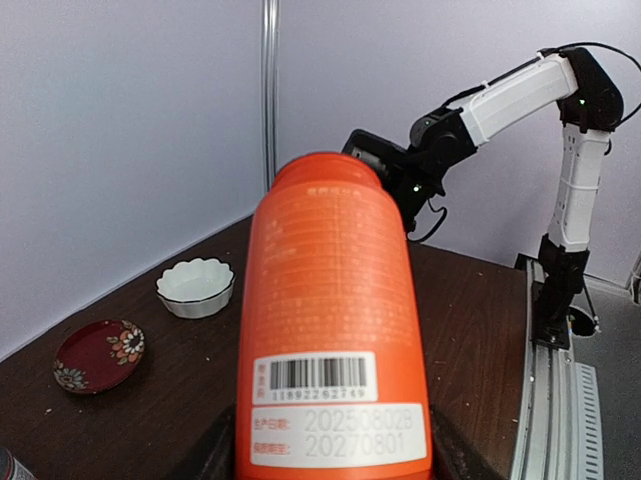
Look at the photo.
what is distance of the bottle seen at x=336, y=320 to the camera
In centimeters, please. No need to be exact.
Around 7 centimeters.
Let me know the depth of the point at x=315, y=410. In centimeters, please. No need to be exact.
Around 6 centimeters.
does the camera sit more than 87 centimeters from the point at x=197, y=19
Nope.
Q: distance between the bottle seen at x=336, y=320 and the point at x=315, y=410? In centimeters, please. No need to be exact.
Around 2 centimeters.
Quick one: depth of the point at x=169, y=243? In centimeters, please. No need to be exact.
Around 70 centimeters.
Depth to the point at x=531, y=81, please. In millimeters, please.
Around 327 millimeters.
